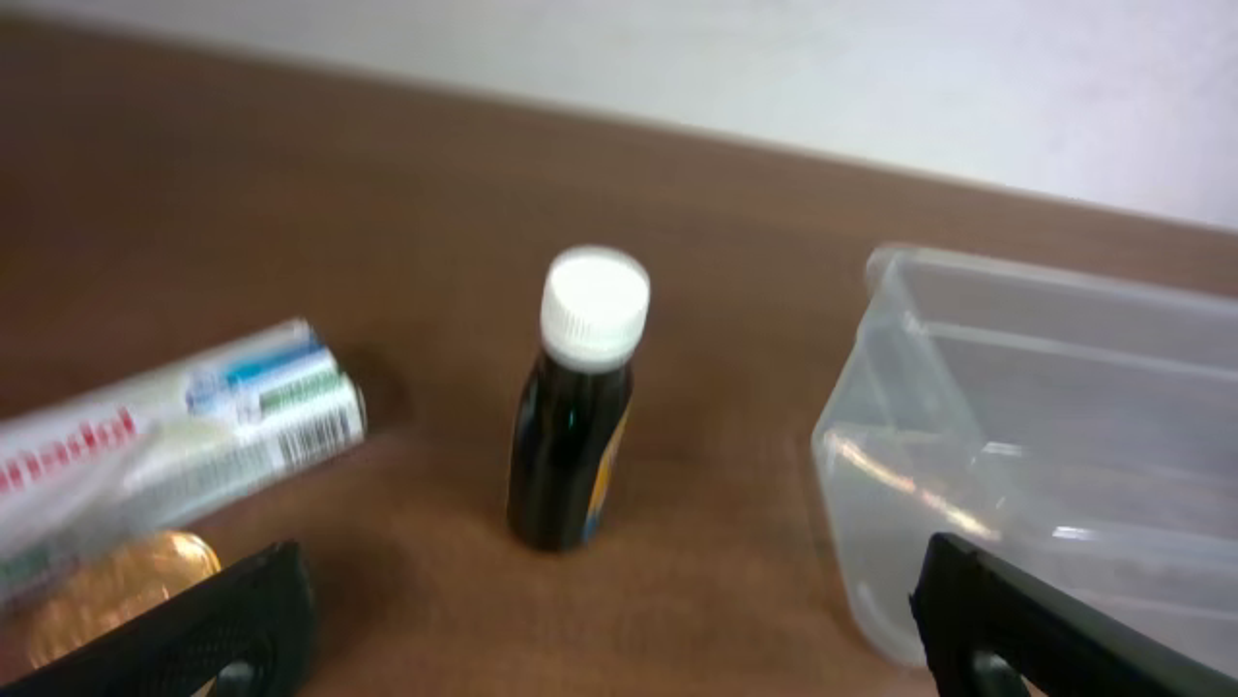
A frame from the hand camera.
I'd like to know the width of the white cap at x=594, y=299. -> Something like 1.1 in.
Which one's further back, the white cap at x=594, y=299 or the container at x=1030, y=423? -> That would be the container.
